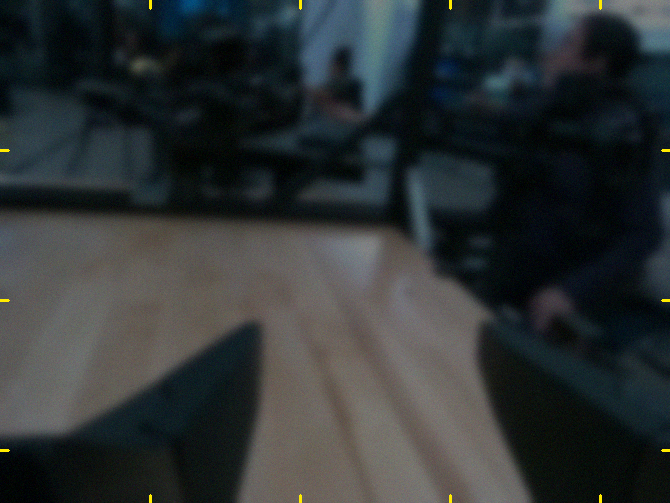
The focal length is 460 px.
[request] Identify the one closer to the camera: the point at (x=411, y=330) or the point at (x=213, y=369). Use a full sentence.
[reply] Between the point at (x=411, y=330) and the point at (x=213, y=369), the one closer to the camera is the point at (x=213, y=369).
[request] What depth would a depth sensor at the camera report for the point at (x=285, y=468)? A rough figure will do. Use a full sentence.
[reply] The point at (x=285, y=468) appears at a camera distance of 29cm.
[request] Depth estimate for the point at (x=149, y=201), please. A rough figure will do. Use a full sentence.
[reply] The point at (x=149, y=201) appears at a camera distance of 71cm.
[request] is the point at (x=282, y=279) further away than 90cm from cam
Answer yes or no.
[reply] No.
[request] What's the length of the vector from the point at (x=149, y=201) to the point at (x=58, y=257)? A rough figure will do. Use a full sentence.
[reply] The point at (x=149, y=201) and the point at (x=58, y=257) are 20cm apart.
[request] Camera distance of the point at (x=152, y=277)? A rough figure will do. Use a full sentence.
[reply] The depth of the point at (x=152, y=277) is 52cm.
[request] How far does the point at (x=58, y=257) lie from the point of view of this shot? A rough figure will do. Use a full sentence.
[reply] The depth of the point at (x=58, y=257) is 53cm.
